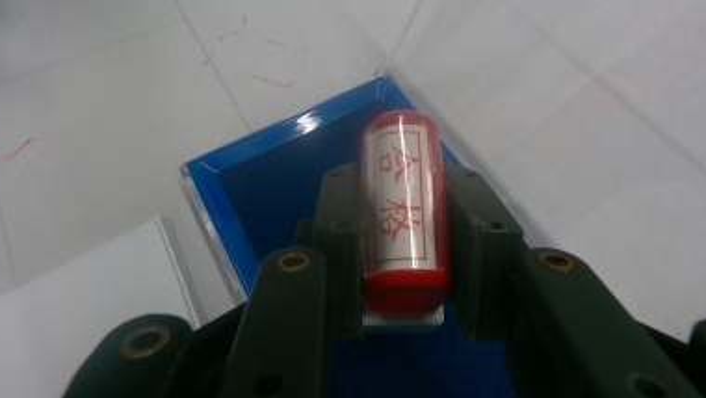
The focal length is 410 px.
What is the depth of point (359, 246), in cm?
7.5
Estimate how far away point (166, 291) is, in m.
0.131
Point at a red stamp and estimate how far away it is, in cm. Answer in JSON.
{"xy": [404, 240], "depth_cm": 7.9}
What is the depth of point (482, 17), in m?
0.206
